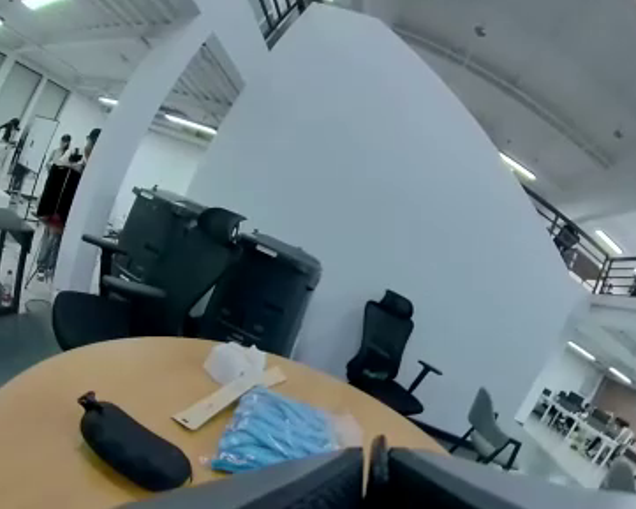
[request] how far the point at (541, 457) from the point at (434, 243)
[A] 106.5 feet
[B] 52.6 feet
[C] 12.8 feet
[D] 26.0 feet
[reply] [C]
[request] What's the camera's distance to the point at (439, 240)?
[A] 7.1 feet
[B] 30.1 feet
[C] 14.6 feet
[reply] [A]
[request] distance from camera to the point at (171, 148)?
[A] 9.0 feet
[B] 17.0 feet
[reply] [B]
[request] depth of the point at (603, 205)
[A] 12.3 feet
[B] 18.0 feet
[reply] [A]
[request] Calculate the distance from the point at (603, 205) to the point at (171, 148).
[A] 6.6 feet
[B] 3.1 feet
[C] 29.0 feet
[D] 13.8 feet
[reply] [C]
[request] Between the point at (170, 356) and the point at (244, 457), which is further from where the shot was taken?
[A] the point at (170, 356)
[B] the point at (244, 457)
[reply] [A]
